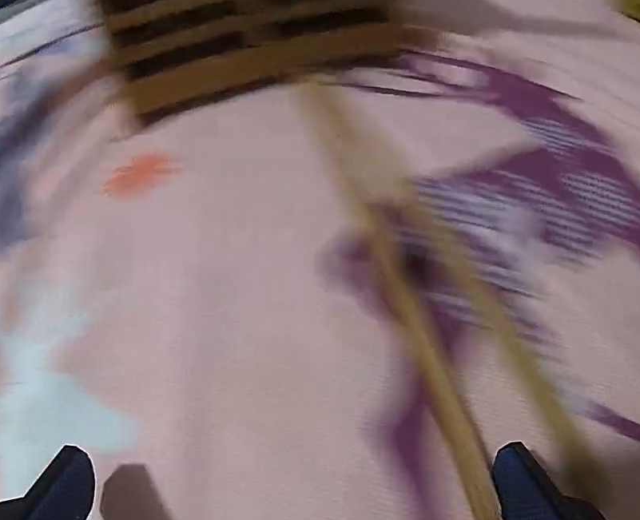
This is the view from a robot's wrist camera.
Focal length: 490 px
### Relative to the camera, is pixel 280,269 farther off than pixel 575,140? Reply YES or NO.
NO.

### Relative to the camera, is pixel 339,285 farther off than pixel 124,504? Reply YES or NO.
YES.

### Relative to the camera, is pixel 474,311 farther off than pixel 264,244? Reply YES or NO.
NO.

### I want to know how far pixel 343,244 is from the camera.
Around 16 centimetres.

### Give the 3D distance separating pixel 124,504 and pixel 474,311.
Around 11 centimetres.

